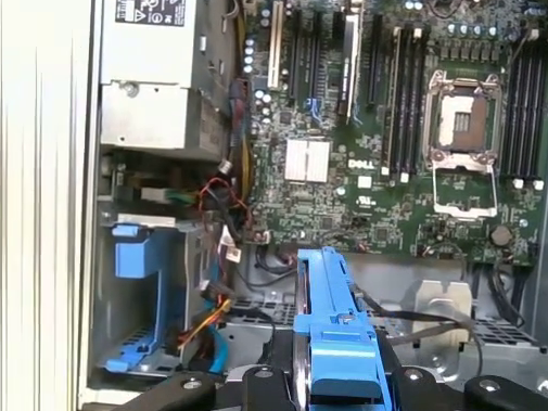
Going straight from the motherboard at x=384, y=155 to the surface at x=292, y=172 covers 9.6 centimetres.
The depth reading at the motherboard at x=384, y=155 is 43.1 centimetres.
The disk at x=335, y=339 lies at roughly 11.9 centimetres from the camera.
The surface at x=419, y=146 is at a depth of 44.0 centimetres.
